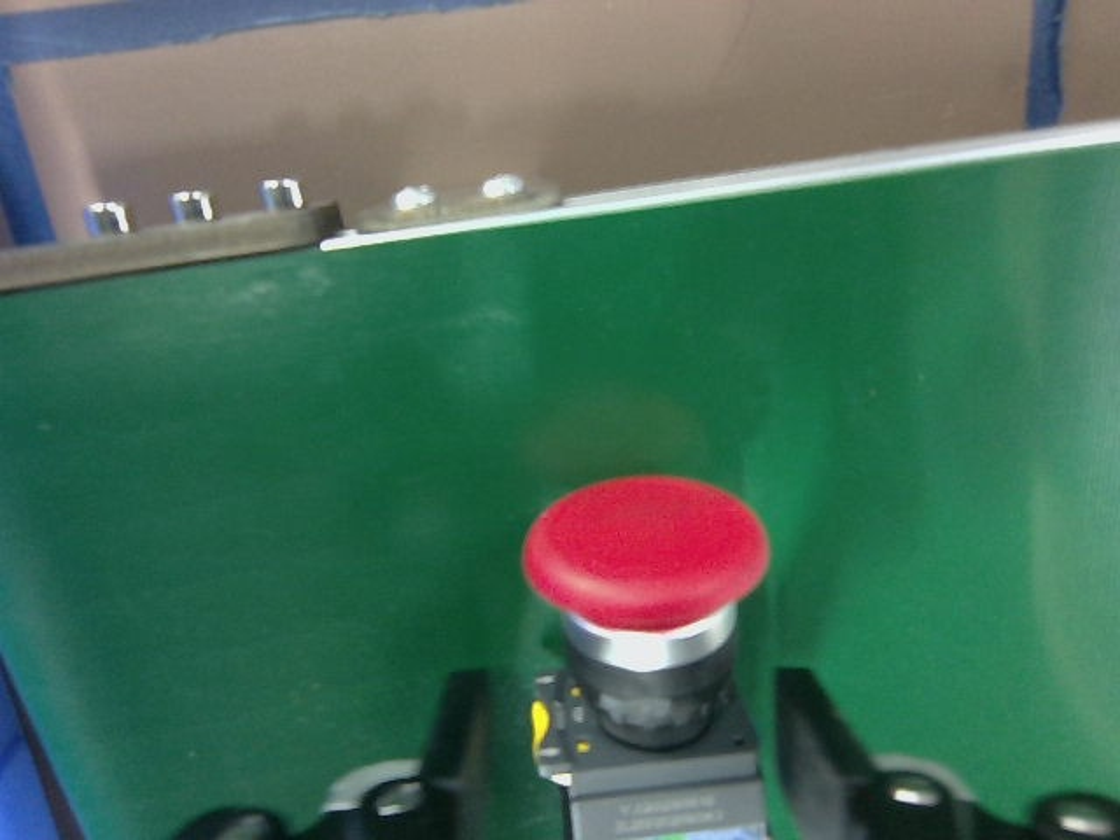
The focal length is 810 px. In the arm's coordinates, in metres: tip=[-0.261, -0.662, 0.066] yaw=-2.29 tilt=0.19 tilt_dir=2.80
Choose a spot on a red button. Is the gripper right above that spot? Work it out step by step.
Red button: pixel (648, 552)
Where the gripper would land: (627, 714)
Gap right in the image ≈ 0.000 m
Gap up in the image ≈ 0.044 m
Image right, in the arm's axes = (cos(yaw), sin(yaw)) = (cos(-2.29), sin(-2.29)) = (-0.659, -0.752)
Image up, in the arm's axes = (-sin(yaw), cos(yaw)) = (0.752, -0.659)
Move = gap right × image right + gap up × image up = 0.000 × (-0.659, -0.752) + 0.044 × (0.752, -0.659) = (0.033, -0.029) m
Goal = tip + move = (-0.261, -0.662) + (0.033, -0.029) = (-0.228, -0.691) m
Distance to move = √(0.033² + (-0.029)²) = 0.044 m
Lined up (within 0.02 m)? 0.044 ≥ 0.02, so no
